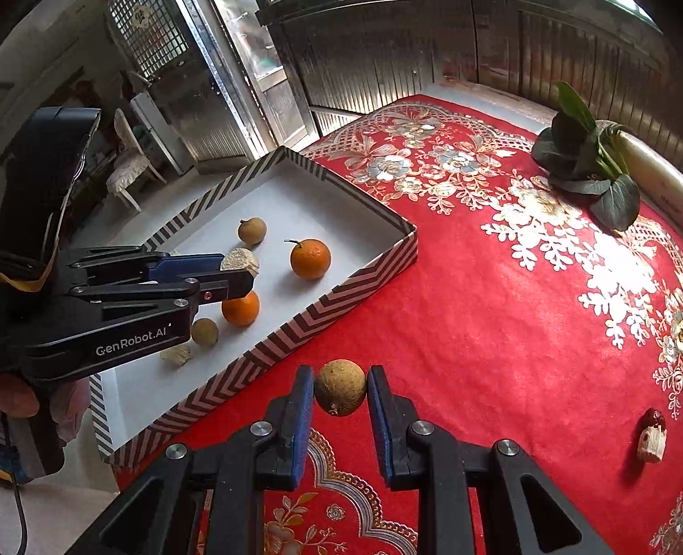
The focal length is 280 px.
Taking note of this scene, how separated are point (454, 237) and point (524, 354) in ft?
0.373

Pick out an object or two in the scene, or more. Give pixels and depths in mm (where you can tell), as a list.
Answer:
- brown longan (340, 386): 109 mm
- pale chunk (652, 436)

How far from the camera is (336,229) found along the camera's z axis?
262 mm

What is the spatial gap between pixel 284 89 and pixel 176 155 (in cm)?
123.6

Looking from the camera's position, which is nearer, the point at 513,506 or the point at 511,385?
the point at 513,506

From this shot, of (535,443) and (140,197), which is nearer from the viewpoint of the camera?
(535,443)

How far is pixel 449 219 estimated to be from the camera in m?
0.241

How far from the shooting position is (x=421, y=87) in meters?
0.607

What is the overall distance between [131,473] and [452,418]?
28.0 centimetres

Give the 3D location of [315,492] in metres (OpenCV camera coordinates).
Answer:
(-0.016, 0.135, 0.141)

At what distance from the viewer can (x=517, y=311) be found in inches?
7.04

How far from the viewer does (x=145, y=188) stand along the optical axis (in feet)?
8.109

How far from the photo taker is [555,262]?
0.192 m

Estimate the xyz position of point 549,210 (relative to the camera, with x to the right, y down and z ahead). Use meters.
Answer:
(0.207, -0.072, 0.221)

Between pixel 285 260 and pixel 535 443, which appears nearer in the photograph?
pixel 535 443

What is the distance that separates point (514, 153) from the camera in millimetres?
281

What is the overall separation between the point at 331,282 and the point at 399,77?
0.714m

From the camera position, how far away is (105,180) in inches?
108.93
